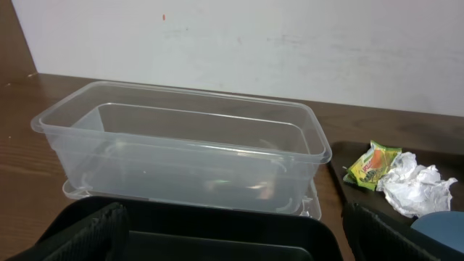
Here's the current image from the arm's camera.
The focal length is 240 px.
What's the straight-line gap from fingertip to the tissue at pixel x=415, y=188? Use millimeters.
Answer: About 346mm from the tissue at pixel x=415, y=188.
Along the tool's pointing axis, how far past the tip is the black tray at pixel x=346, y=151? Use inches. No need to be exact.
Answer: Something like 11in.
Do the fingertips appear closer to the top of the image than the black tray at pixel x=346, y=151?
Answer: No.
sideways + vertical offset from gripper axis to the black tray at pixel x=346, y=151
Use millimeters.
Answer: Shift 202mm to the right and 144mm down.
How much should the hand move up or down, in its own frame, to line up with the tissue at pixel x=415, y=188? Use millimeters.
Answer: Move 143mm down.
